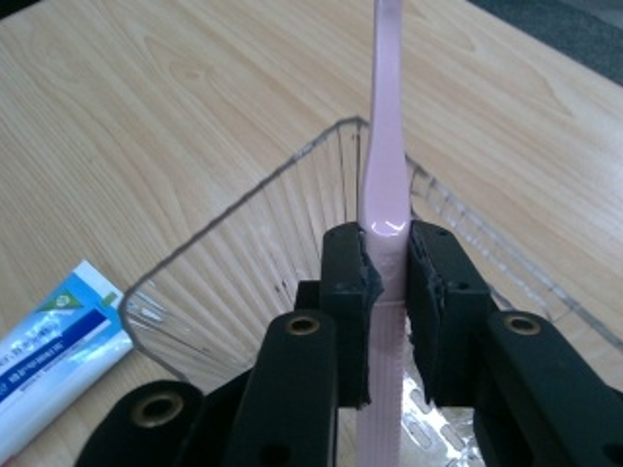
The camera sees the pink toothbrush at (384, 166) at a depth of 9 cm.
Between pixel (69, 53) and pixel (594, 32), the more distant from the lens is pixel (594, 32).
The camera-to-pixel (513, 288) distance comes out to 22 cm.
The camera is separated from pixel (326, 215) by 25 cm.
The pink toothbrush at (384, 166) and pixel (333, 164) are 17 cm apart.
